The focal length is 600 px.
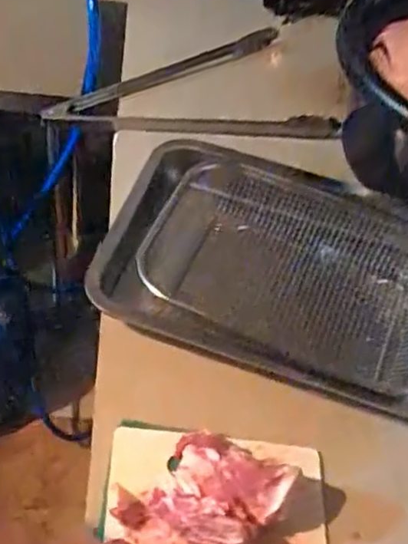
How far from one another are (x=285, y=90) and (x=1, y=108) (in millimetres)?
486

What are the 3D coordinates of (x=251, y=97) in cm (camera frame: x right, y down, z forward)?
(6.4, -25.2, 94.9)

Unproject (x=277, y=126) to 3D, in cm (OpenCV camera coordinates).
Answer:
(8.6, -17.6, 80.1)

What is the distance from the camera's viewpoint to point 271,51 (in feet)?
2.972

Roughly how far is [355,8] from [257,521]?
0.586 meters

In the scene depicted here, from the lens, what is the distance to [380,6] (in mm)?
757

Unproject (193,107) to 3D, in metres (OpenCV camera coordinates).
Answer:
(-0.021, -0.236, 0.931)

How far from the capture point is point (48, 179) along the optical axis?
1.165 meters

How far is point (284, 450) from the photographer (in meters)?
0.531

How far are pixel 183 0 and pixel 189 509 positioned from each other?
32.86 inches

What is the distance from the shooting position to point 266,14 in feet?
3.193

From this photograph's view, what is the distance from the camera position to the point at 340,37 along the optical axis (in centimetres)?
78.8

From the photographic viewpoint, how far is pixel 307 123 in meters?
0.798

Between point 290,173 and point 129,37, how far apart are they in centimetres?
50.0

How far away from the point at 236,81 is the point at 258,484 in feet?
2.107

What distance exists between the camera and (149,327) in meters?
0.557

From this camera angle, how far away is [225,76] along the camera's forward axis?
3.005ft
